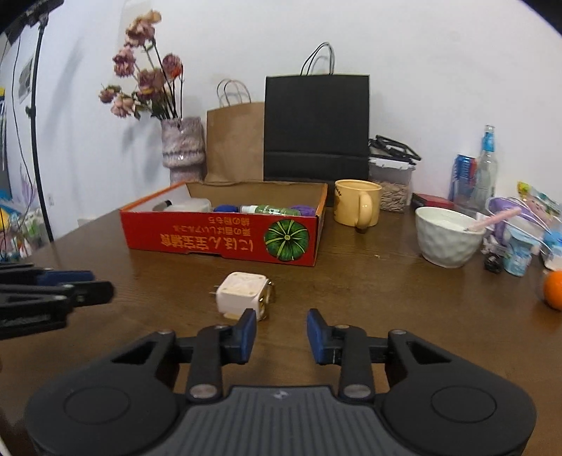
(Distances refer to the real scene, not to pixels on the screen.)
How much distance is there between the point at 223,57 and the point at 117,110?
0.353 meters

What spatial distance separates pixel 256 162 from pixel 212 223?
0.369 meters

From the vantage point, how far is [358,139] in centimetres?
53.4

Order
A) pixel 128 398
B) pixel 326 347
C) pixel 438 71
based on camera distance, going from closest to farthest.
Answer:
pixel 128 398, pixel 326 347, pixel 438 71

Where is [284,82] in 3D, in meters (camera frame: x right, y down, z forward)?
(0.006, -0.407, 0.531)

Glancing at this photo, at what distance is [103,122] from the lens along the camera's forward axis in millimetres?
839

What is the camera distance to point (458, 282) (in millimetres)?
305

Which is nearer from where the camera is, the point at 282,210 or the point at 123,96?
the point at 282,210

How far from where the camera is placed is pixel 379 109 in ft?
1.909

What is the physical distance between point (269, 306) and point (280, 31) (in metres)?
0.739

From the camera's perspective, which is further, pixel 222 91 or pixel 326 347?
pixel 222 91

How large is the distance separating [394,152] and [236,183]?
1.198 ft

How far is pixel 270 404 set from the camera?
51mm

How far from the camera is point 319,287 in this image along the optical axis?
307 mm

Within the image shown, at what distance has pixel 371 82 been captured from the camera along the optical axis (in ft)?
1.816

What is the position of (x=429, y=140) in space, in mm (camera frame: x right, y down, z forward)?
(395, -300, 573)

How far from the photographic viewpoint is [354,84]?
48.2 centimetres
